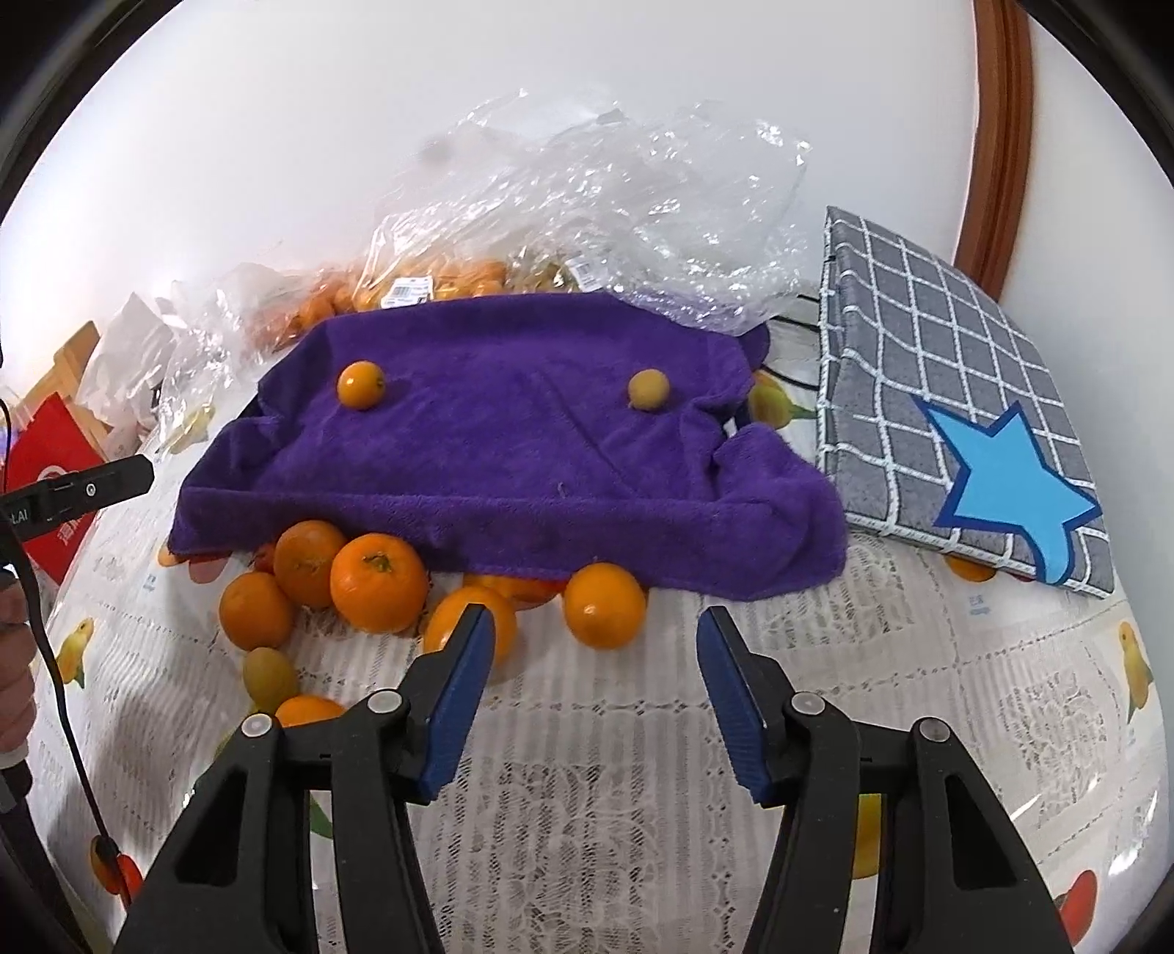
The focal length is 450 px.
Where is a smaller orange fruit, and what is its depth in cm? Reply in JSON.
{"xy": [605, 604], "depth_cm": 16.1}
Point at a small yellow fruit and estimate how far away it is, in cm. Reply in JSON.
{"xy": [650, 389], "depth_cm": 25.0}
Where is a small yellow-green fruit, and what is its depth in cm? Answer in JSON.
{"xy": [271, 677], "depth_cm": 14.3}
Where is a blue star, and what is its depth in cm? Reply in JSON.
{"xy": [984, 501], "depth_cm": 18.1}
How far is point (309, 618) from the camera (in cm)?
18.4
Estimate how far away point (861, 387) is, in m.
0.24
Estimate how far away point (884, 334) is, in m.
0.26
